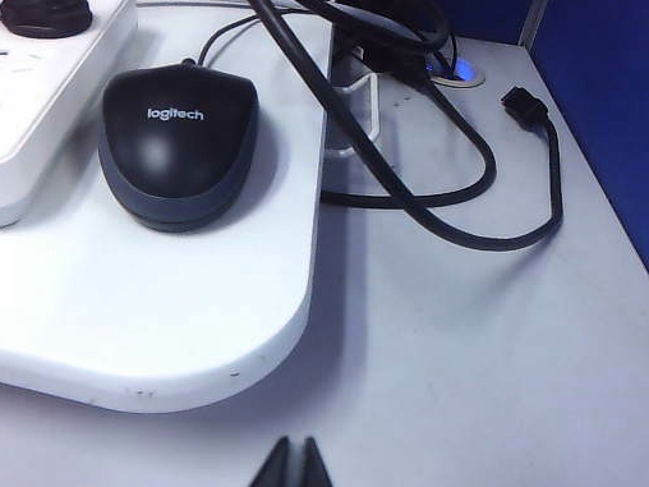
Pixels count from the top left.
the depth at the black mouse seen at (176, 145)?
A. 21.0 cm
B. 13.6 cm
A. 21.0 cm
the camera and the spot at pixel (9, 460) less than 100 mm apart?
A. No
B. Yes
A. No
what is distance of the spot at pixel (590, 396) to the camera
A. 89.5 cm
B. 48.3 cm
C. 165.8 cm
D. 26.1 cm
D. 26.1 cm
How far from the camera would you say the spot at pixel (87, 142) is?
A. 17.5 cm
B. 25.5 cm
B. 25.5 cm
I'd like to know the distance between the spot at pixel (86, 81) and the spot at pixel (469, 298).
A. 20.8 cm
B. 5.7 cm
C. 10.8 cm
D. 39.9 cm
A. 20.8 cm
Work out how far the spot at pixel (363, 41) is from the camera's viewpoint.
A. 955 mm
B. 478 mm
B. 478 mm
